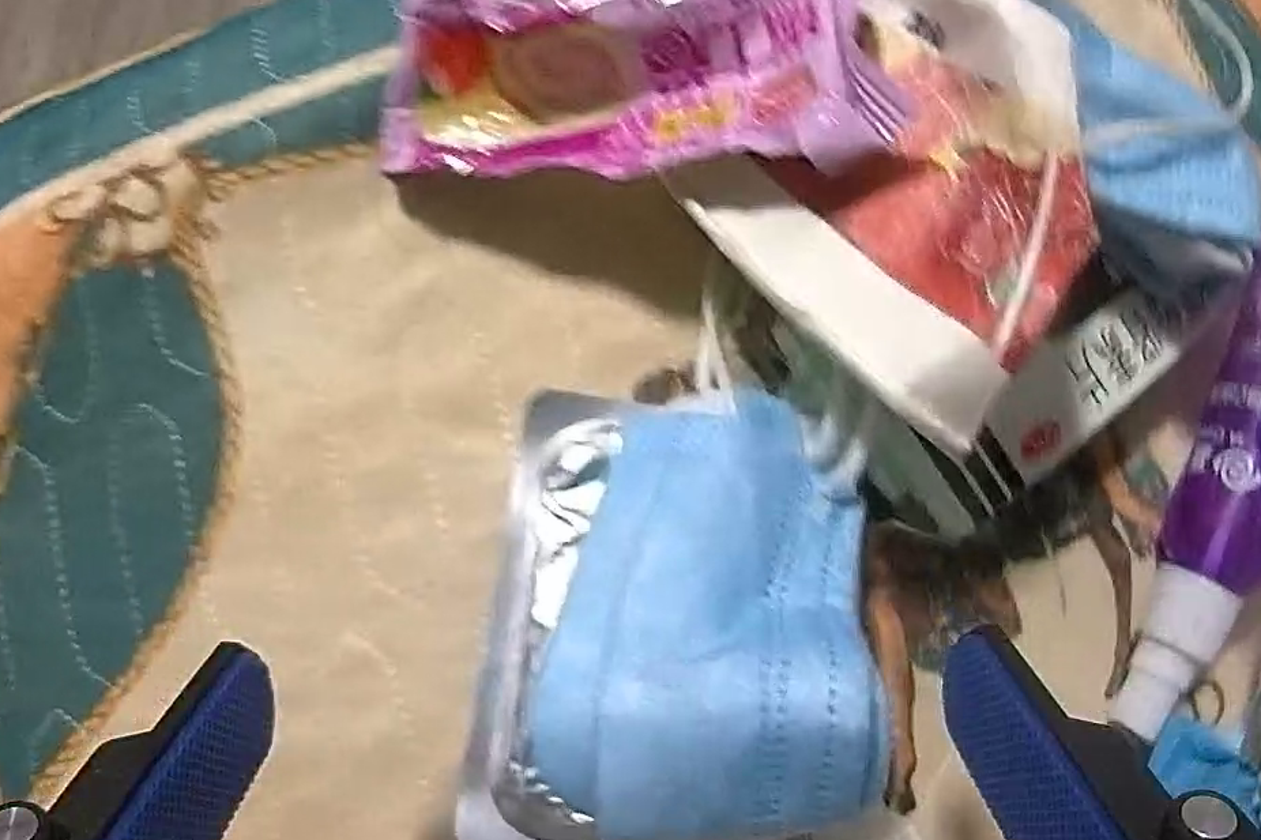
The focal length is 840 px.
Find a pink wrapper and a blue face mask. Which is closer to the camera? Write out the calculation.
Pink wrapper: pixel (714, 56), depth: about 15.8 cm
Blue face mask: pixel (706, 701), depth: about 11.6 cm
Compare the depths: 11.6 < 15.8
Closer to the camera: blue face mask
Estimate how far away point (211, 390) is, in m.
0.174
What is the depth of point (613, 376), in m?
0.177
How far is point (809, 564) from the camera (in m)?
0.133
